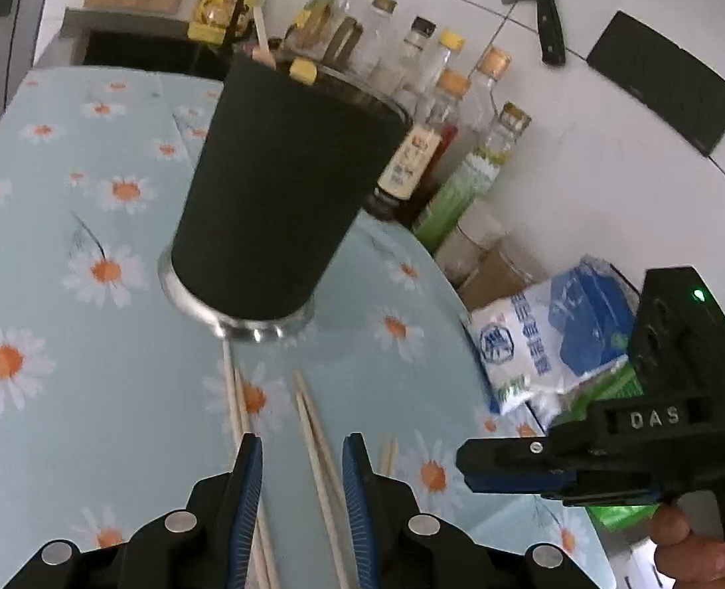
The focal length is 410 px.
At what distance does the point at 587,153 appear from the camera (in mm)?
384

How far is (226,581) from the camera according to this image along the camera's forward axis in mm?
59

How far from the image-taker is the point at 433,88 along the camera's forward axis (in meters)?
0.410

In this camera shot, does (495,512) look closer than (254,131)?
No

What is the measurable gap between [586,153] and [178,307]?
0.426 m

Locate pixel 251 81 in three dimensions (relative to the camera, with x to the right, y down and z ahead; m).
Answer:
(-0.049, -0.105, 0.174)

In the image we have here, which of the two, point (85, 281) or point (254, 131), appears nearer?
point (254, 131)

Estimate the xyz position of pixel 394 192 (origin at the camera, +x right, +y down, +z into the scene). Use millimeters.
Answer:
(39, -119, 469)

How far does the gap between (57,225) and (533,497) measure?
434 millimetres

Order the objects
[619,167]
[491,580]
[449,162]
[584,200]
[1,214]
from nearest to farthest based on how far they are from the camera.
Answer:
[491,580], [1,214], [619,167], [584,200], [449,162]

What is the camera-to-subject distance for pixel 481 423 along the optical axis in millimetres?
319

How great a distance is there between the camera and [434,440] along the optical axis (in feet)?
0.917

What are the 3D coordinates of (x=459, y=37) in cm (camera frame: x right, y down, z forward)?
(13.4, -33.0, 44.2)

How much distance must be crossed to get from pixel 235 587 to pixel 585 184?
1.512 feet

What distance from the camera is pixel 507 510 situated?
10.46 inches

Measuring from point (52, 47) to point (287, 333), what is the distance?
2.573ft

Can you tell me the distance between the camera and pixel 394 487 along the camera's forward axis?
0.298 ft

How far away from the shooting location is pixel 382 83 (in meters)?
0.523

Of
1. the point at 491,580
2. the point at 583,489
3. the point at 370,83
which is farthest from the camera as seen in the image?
the point at 370,83

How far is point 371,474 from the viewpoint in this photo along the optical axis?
0.095 metres

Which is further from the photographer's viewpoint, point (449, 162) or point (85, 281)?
point (449, 162)

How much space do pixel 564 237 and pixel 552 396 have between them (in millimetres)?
173

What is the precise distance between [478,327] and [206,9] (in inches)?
40.00
